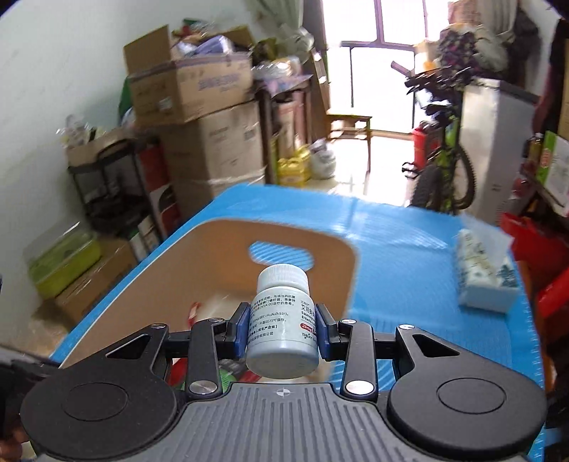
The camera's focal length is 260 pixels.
the surface at (208, 229) z-depth	32.7cm
the surface at (89, 336) z-depth	19.2cm
the surface at (154, 313) z-depth	27.4cm
the surface at (487, 134) z-depth	101.4cm
the surface at (242, 109) z-depth	104.5cm
the surface at (402, 219) z-depth	51.4cm
the surface at (357, 193) z-depth	163.0cm
